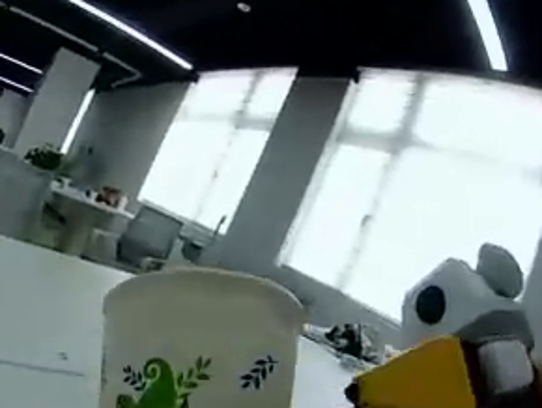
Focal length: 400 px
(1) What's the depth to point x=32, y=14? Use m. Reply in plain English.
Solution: It's roughly 4.26 m from the lens.
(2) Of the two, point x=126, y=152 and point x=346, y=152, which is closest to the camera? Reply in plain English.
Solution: Point x=346, y=152, I think.
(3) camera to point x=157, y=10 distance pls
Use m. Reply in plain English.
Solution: Roughly 3.88 m.
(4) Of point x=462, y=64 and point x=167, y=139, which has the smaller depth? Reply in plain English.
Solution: Point x=462, y=64 is the nearer one.
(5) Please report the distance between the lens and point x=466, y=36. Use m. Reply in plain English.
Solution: 2.60 m.
